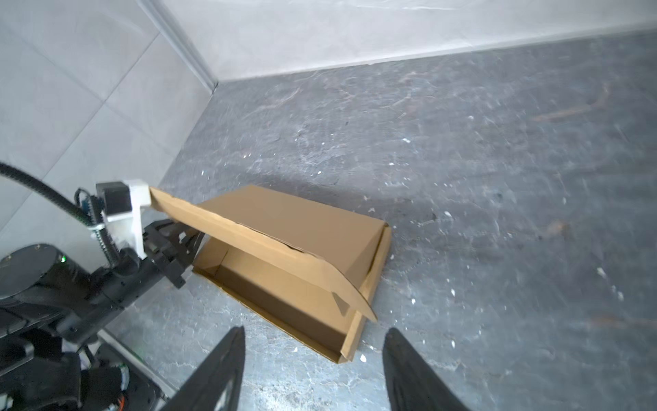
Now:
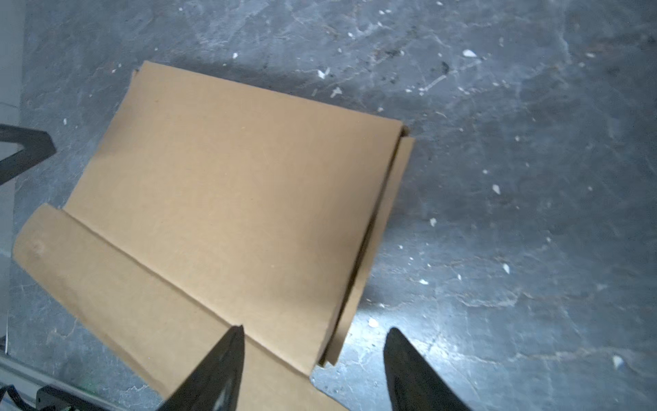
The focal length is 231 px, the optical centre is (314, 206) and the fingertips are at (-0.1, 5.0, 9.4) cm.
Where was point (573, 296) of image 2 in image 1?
[491, 373]
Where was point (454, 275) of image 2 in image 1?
[421, 339]
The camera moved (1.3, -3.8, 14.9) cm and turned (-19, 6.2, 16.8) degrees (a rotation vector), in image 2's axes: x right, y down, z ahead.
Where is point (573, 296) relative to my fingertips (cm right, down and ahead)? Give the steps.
In image 1: (491, 373)
Lens distortion: small
Corrected for the turn = (491, 373) rotated by (19, -6.2, -16.8) degrees = (459, 228)
Parallax in x = 459 - 573 = -114 px
Pixels from centre = 459 - 314 = 145 px
Depth = (focal length · move right - pixels from centre · move ahead) / parallax = (231 · 1.3 - 145 · 14.9) / (-114) = (300.3 - 2160.5) / (-114) = -1860.2 / (-114) = 16.3 cm
Right of the camera ≈ 18.4 cm
Down from the camera ≈ 5.9 cm
Offset = (right, down, depth) - fingertips = (18.4, 5.9, 16.3) - (-0.1, 5.0, 9.4) = (18.5, 0.9, 6.9) cm
Between the fingers? no
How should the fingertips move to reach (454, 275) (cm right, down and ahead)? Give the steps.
In image 1: (421, 339)
Lens distortion: small, but non-square pixels can throw off triangulation
Estimated depth ≈ 18.5 cm
Right of the camera ≈ 11.3 cm
Down from the camera ≈ 5.2 cm
Offset = (right, down, depth) - fingertips = (11.3, 5.2, 18.5) - (-0.1, 5.0, 9.4) = (11.4, 0.2, 9.1) cm
Between the fingers? no
